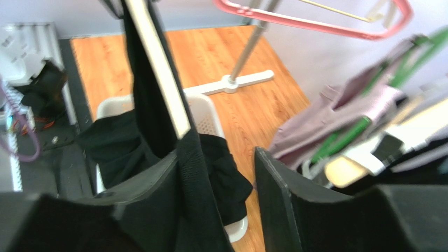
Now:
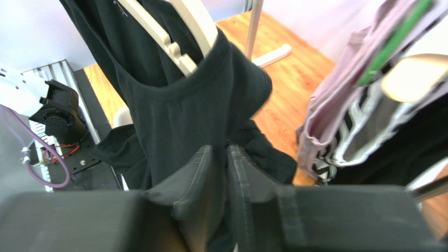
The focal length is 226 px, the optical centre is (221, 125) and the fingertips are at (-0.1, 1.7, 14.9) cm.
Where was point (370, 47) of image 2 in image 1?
[329, 125]
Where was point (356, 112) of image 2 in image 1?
[306, 169]
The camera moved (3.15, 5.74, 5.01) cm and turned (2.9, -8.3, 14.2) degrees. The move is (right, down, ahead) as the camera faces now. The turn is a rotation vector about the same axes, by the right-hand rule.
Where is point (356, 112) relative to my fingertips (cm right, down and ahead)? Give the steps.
Same point in image 1: (306, 169)
Lens distortion: small
Corrected for the turn = (306, 169) rotated by (-2.9, 8.3, -14.2) degrees = (357, 156)
Parallax in y = 156 - 112 = 44 px
Pixels from centre = 156 - 125 = 31 px
Depth = (focal length × move down - pixels from centre × move ahead) / parallax = (226 × 5.74 - 31 × 5.01) / 44 = (1297.24 - 155.31) / 44 = 1141.93 / 44 = 26.0 cm
Right of the camera ≈ 15.7 cm
Down from the camera ≈ -1.4 cm
Offset = (right, down, depth) - fingertips = (15.7, -1.4, 26.0) - (-0.1, 1.7, 14.9) = (15.8, -3.1, 11.1) cm
If I closed now, would that point be between the fingertips? no
